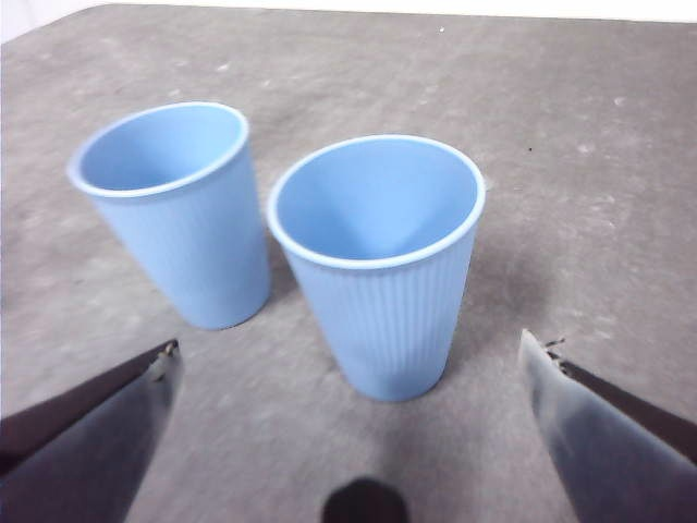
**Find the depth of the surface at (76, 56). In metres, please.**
0.641 metres

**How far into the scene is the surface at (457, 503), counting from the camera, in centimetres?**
20.3 centimetres

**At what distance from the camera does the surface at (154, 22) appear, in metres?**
0.706 metres

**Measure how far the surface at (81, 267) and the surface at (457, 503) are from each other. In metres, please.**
0.284 metres

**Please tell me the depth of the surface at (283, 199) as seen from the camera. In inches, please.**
7.8 inches

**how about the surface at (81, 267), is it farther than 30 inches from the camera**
No

